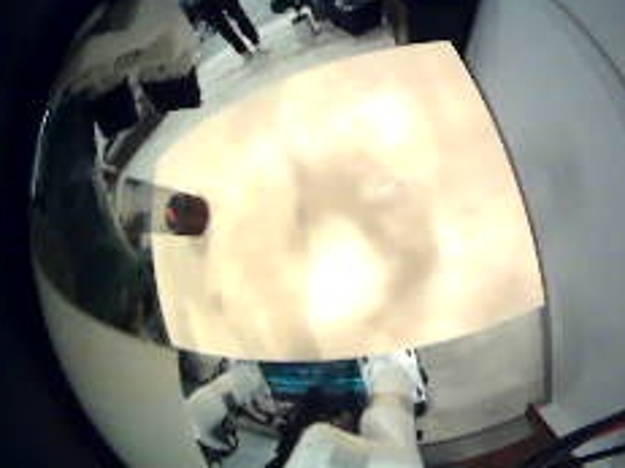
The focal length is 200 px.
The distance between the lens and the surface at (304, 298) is 46.7 cm.
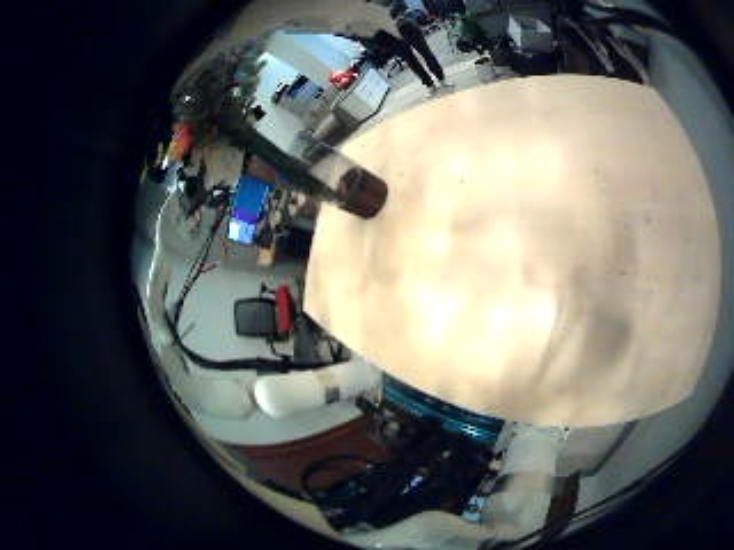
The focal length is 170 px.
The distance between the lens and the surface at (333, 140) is 248.9 cm.
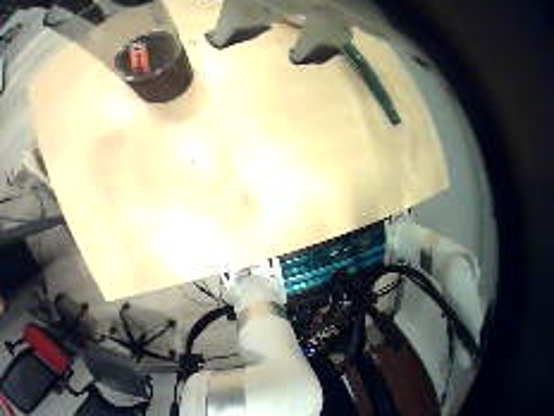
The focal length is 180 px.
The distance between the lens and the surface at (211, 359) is 116.3 cm.
